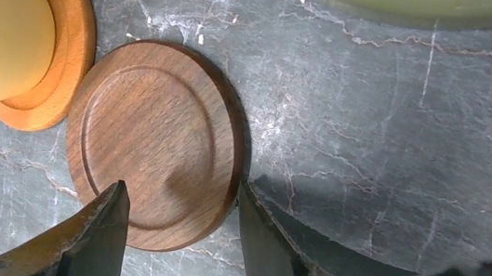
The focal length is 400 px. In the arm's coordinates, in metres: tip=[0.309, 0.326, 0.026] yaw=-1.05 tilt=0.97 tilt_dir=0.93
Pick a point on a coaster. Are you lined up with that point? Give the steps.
Coaster: at (157, 113)
Spot straight below the gripper: (196, 187)
Gap right in the image: about -0.018 m
Gap up in the image: about 0.030 m
Image right, in the arm's axes = (cos(yaw), sin(yaw)) = (cos(-1.05), sin(-1.05)) = (0.498, -0.867)
Image up, in the arm's axes = (-sin(yaw), cos(yaw)) = (0.867, 0.498)
Move = gap right * image right + gap up * image up = -0.018 * (0.498, -0.867) + 0.030 * (0.867, 0.498) = (0.017, 0.031) m
Target = tip + move = (0.309, 0.326) + (0.017, 0.031) = (0.326, 0.357) m
Distance to move = sqrt(0.017^2 + 0.031^2) = 0.035 m
Lined up (within 0.02 m)? 0.035 >= 0.02, so no
